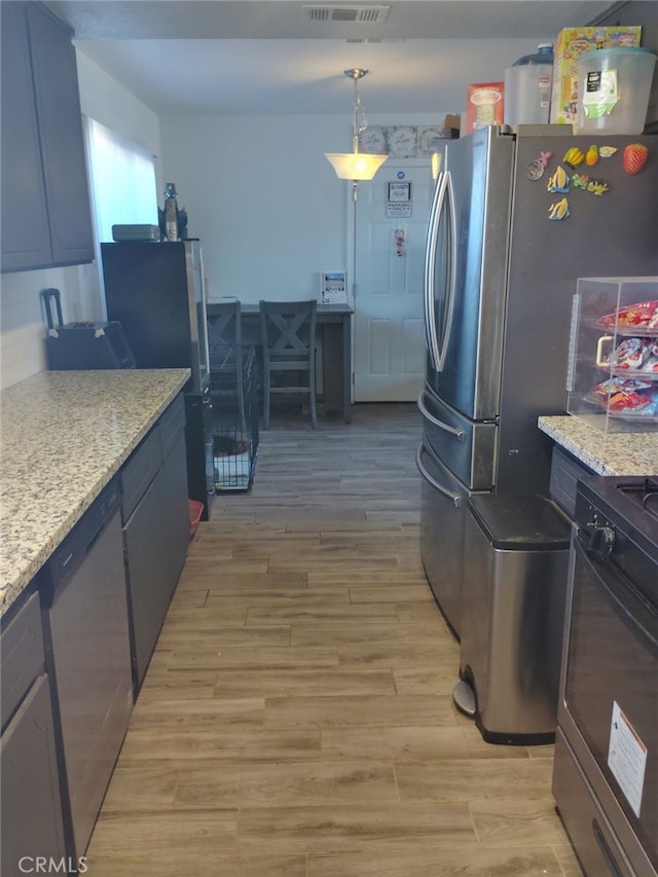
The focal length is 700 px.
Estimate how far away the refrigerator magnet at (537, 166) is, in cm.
205.7
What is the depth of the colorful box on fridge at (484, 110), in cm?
237.1
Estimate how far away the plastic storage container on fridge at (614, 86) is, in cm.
205.5
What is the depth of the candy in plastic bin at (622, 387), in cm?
196.1
